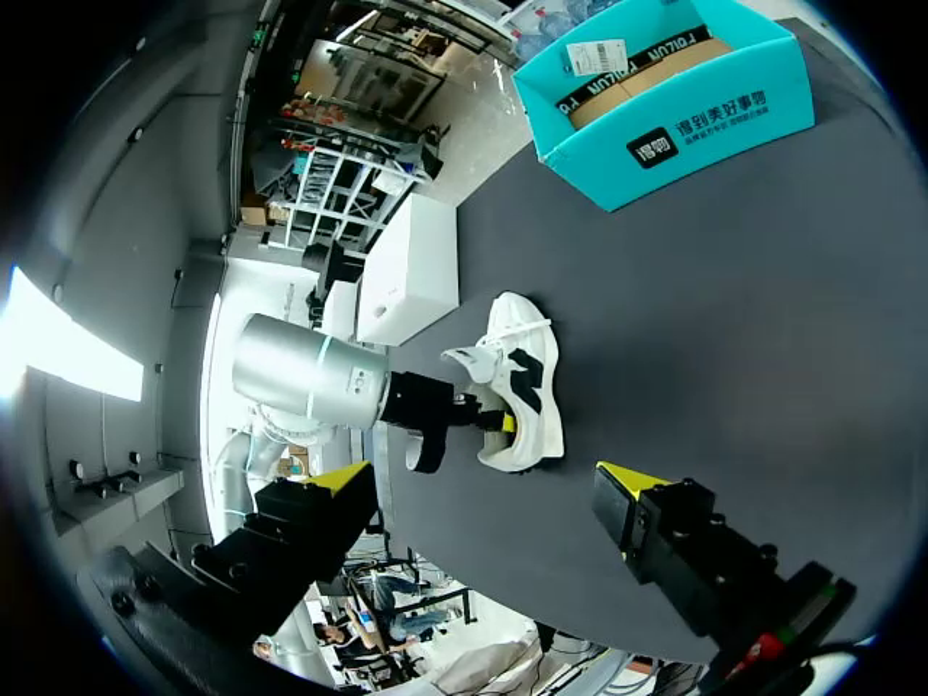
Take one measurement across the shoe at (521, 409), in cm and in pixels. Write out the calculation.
True size ≈ 24.4 cm
Edges: (489, 318), (539, 460)
Size in pixels = √((539 − 489)² + (460 − 318)²) = 151 px
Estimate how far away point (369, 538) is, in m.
1.868
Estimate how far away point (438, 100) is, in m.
3.372
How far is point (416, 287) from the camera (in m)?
0.634
